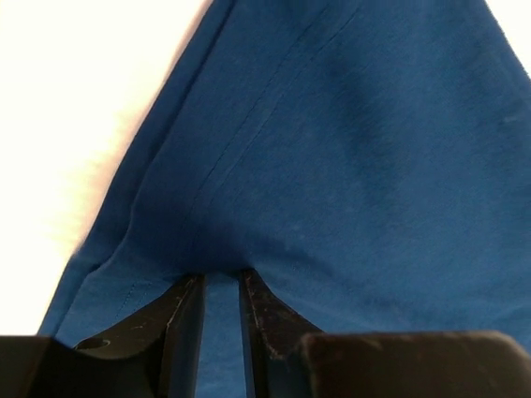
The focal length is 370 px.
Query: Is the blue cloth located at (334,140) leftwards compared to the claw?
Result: no
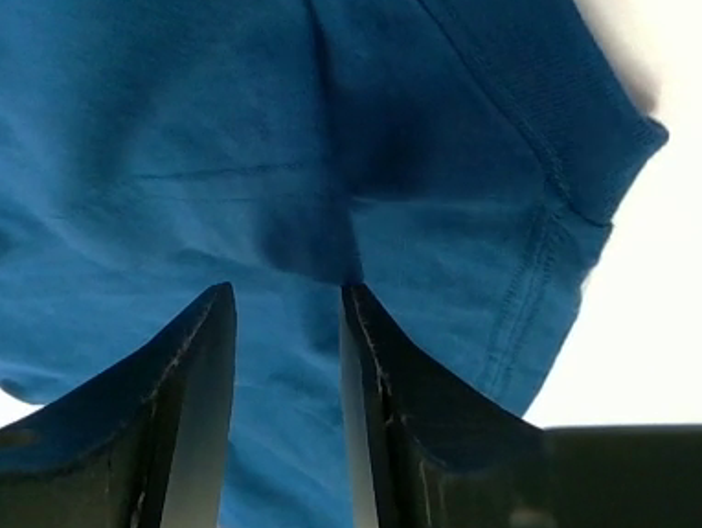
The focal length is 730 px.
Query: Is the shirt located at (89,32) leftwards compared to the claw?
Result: yes
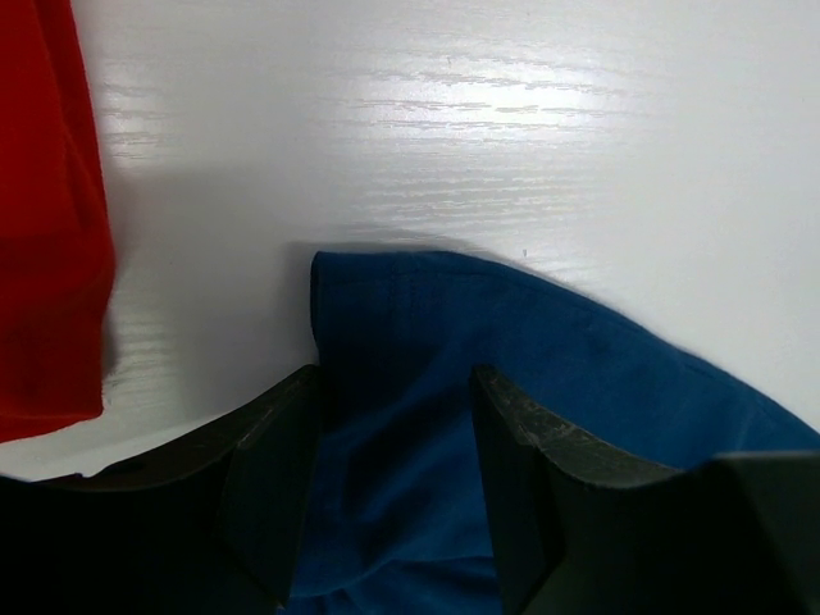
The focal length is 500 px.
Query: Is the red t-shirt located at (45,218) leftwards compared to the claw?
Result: yes
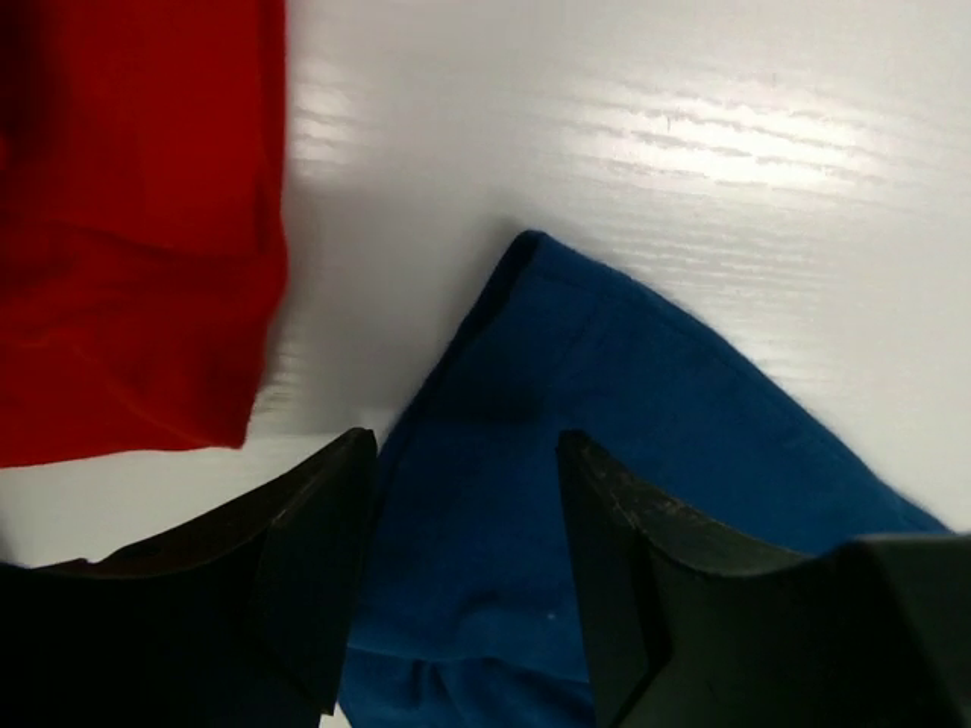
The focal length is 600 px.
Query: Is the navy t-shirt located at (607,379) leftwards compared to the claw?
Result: no
